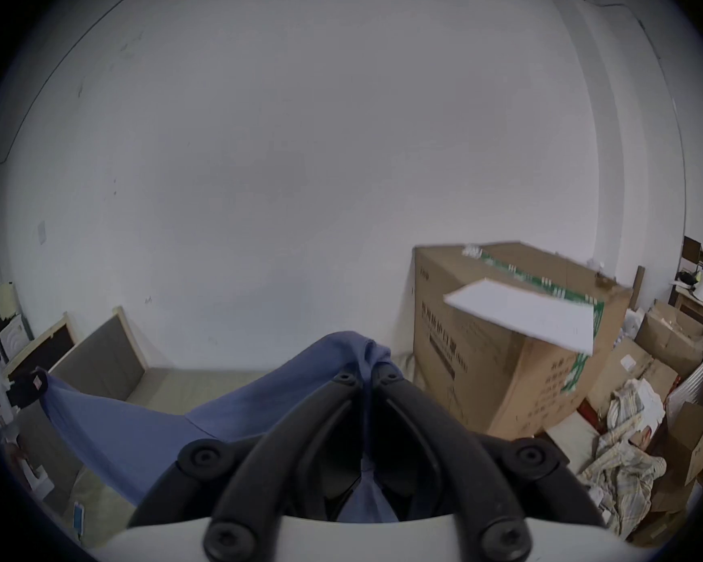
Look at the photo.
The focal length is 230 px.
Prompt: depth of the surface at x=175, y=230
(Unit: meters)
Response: 0.755 meters

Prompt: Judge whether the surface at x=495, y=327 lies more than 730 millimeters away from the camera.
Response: no

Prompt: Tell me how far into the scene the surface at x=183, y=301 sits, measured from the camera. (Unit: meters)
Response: 0.860 meters

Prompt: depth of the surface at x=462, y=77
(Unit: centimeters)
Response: 61.2 centimeters

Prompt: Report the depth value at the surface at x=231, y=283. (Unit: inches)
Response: 33.6 inches

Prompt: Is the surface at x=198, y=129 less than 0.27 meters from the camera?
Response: no

